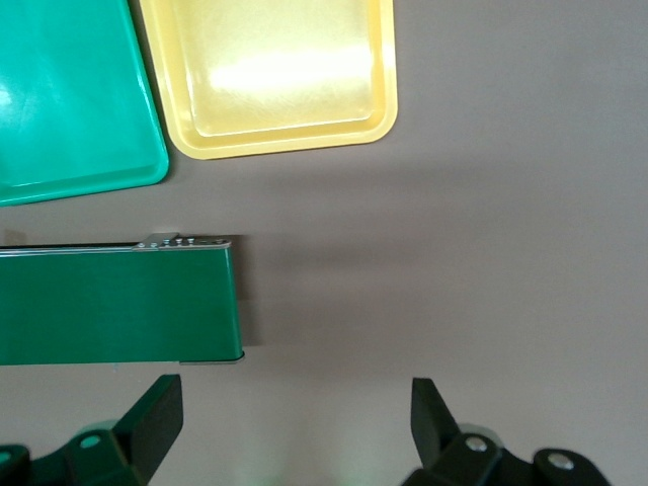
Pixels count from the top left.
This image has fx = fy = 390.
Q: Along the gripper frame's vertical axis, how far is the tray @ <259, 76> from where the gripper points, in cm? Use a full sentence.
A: In the gripper's frame, the tray @ <259, 76> sits relative to its pointing line, up or down, at 22.2 cm up.
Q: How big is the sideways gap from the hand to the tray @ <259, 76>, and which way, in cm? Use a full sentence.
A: With respect to the gripper tips, the lateral displacement of the tray @ <259, 76> is 6.5 cm to the left.
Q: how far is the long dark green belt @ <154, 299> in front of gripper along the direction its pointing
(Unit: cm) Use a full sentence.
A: Along the tool axis, the long dark green belt @ <154, 299> sits beyond the tool tip by 31.0 cm.
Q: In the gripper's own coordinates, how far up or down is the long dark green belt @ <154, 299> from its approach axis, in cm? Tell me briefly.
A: It's 4.2 cm down.
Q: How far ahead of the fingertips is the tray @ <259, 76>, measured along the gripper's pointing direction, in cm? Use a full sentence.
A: The approach depth from the fingertips to the tray @ <259, 76> is about 32.4 cm.
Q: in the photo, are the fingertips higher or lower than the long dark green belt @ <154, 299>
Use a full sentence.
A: In the photo, the fingertips appear lower than the long dark green belt @ <154, 299>.
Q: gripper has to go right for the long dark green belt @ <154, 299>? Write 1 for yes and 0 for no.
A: 0
